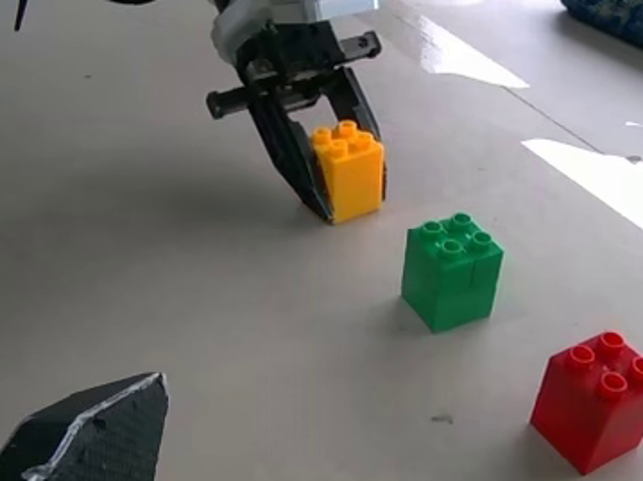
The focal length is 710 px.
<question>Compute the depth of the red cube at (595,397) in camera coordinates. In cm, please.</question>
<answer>23.5</answer>
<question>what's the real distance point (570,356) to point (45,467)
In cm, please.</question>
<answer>21.0</answer>
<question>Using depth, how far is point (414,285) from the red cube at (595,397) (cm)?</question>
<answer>10.0</answer>
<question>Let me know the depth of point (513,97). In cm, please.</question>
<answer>50.0</answer>
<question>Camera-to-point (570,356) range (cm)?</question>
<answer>24.3</answer>
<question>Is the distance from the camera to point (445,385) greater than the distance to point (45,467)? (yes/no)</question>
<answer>Yes</answer>
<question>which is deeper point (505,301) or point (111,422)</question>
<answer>point (505,301)</answer>
